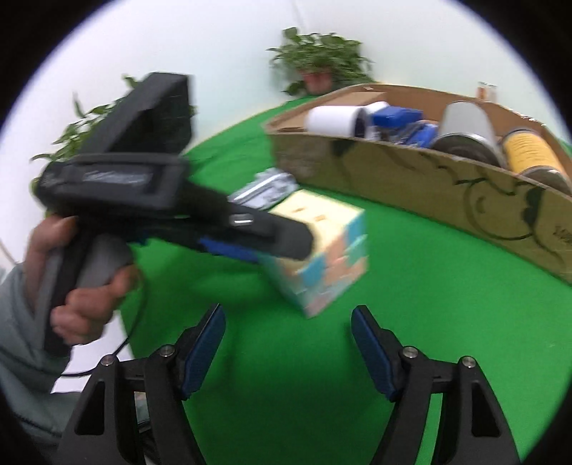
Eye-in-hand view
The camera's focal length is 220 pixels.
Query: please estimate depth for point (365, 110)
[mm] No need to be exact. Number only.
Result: 186
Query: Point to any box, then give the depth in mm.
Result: (429, 182), 150 mm
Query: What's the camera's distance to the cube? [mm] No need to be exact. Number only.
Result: 119
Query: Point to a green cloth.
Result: (429, 304)
